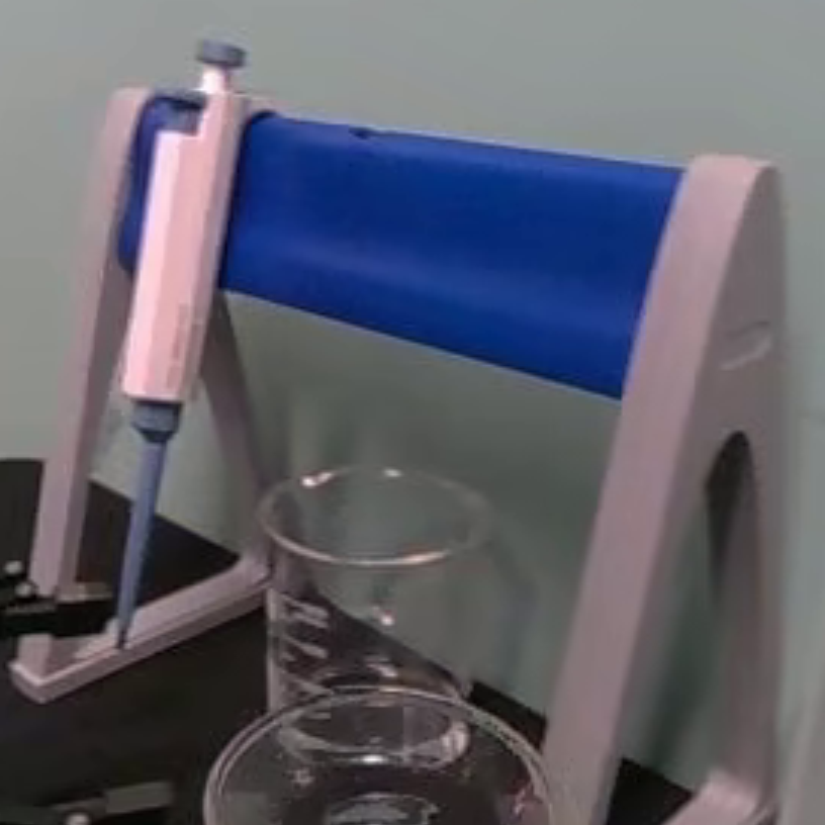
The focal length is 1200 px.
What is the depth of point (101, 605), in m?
0.38
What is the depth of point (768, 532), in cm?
39.6
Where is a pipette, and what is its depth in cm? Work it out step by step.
Location: (186, 219)
Opposite edges: (123, 642), (211, 44)
Apparent size = √((211 − 123)² + (642 − 44)²) = 604 px
Real size ≈ 23.6 cm
Depth = focal length × real size ÷ apparent size = 1200 × 23.6 ÷ 604 = 46.9 cm
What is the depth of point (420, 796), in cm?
16.3
